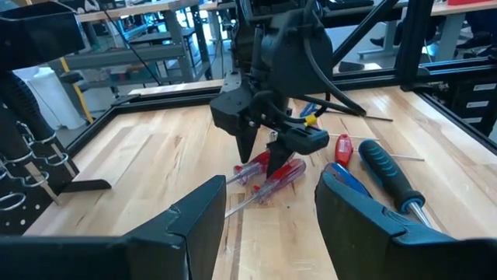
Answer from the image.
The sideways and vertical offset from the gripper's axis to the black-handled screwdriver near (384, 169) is 16.0 cm right and 8.7 cm down.
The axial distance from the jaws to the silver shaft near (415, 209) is 14.1 cm.
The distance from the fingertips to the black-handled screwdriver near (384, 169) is 26.6 cm.
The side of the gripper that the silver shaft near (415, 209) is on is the right.
